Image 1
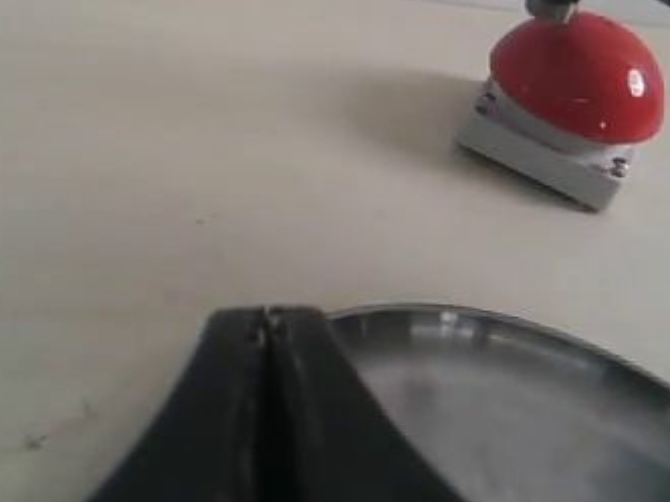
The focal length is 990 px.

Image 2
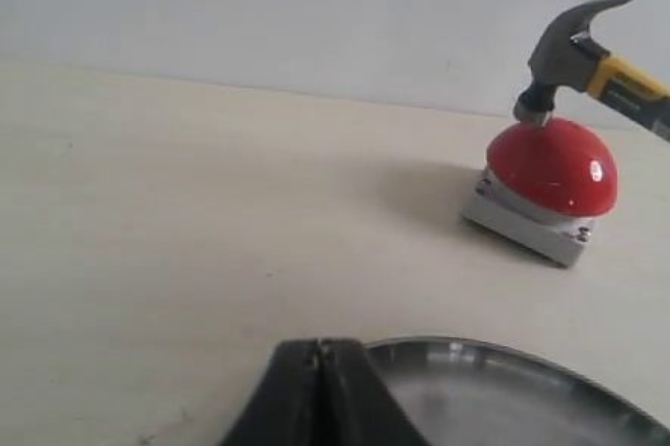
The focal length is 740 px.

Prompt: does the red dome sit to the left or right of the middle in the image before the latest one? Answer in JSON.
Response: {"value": "right"}

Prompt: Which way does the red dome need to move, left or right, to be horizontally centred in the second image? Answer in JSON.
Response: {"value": "left"}

